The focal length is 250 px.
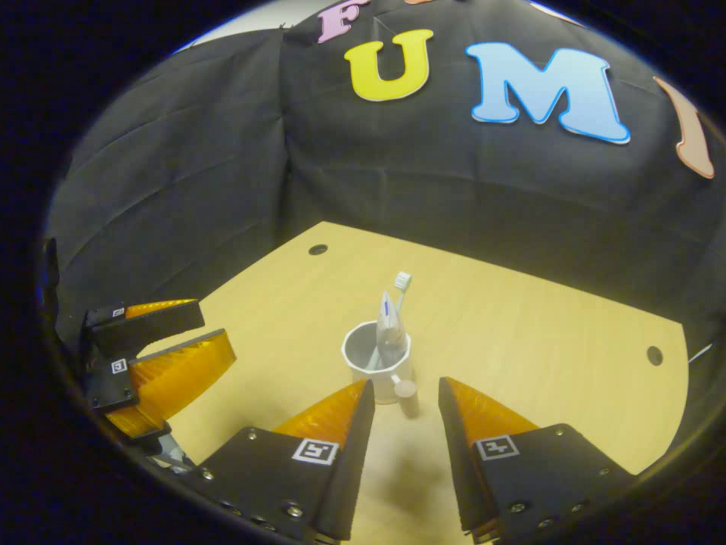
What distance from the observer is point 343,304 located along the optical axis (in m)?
0.489

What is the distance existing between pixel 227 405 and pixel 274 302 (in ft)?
0.922

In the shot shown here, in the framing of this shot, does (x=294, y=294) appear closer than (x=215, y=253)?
Yes

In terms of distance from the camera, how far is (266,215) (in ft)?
2.998

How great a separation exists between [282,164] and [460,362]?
97.8 centimetres

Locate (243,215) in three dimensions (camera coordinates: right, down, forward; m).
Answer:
(-0.523, -0.274, 0.926)

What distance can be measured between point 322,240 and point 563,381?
28.51 inches

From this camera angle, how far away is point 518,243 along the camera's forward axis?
492mm

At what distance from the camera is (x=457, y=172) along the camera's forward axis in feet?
1.701

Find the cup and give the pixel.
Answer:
(374,362)

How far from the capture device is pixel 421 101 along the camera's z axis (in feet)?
1.518

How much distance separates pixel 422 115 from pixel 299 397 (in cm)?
74.0

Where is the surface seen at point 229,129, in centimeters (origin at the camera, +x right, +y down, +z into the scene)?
(-57.5, -64.2, 70.1)

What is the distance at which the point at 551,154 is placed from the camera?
0.326m

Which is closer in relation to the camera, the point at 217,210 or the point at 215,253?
the point at 217,210

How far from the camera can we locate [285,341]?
16.90 inches

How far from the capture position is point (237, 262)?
106.4 cm

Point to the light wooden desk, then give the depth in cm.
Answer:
(538, 340), 31.7 cm
